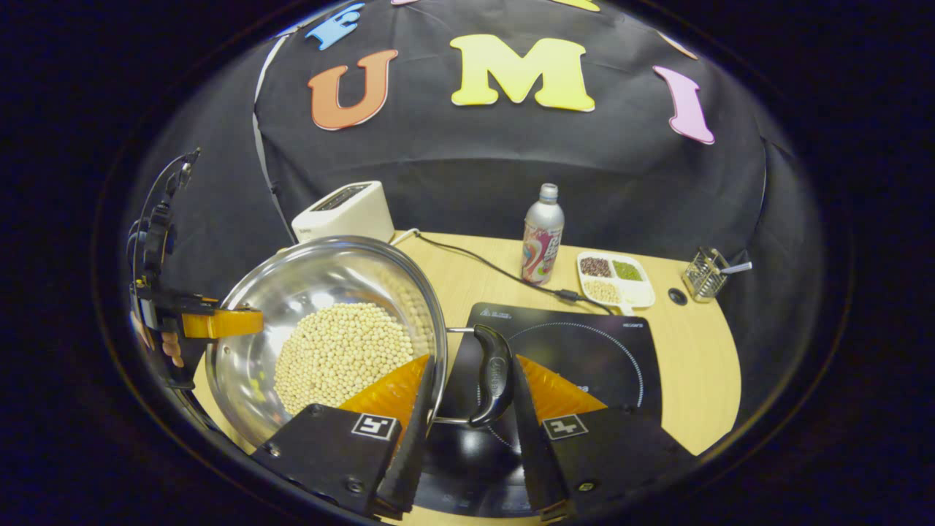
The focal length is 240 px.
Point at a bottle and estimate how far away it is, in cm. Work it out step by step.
Position in the image: (543, 234)
Endpoints: (523, 230), (561, 237)
Apparent span = sqrt((561 - 523)^2 + (237 - 230)^2) = 39 px
Actual span ≈ 6.4 cm
Depth = focal length * actual span / apparent span = 240 * 6.4 / 39 = 39.4 cm
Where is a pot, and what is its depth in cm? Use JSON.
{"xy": [306, 291], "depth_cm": 20.9}
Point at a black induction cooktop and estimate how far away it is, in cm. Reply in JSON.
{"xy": [584, 351], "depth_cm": 25.5}
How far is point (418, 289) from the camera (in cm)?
17.0
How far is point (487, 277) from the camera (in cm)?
46.4
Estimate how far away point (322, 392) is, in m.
0.14
